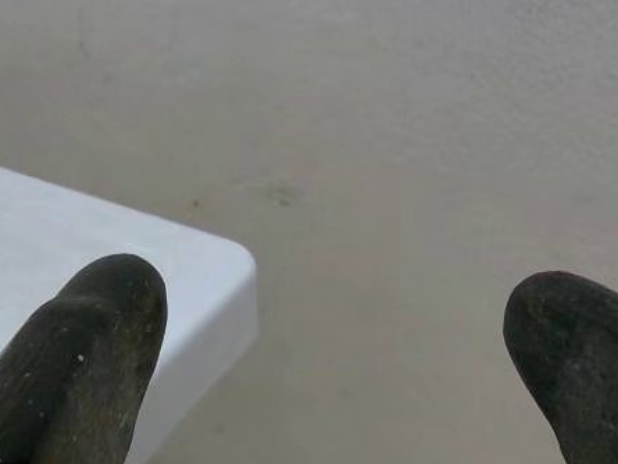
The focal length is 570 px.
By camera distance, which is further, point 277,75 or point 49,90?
point 49,90

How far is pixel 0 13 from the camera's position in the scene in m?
0.434

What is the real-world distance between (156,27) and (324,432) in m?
0.355

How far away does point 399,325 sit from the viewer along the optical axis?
0.414m

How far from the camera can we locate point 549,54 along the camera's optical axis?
0.982 feet

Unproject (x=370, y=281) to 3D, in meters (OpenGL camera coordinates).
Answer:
(0.043, -0.036, -0.406)

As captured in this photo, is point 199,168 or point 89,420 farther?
point 199,168

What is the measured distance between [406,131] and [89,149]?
261 mm

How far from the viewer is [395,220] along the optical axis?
0.378m

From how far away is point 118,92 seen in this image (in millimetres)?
421

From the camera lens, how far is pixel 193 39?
1.240 feet

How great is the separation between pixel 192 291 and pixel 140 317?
0.168 m

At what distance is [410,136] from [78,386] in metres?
0.308

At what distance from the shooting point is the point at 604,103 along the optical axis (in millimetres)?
299

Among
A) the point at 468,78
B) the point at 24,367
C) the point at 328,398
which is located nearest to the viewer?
the point at 24,367

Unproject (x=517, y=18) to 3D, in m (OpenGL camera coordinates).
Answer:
(0.108, 0.111, -0.298)

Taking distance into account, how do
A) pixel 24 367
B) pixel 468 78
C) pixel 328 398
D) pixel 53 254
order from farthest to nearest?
pixel 328 398
pixel 468 78
pixel 53 254
pixel 24 367

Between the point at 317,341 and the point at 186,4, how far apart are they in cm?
26.3

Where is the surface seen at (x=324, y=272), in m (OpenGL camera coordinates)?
(0.011, -0.031, -0.419)

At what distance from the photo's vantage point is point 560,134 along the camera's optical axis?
12.36 inches

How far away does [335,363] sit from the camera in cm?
45.4

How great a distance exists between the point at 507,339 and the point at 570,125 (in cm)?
24.5

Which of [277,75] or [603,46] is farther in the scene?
[277,75]
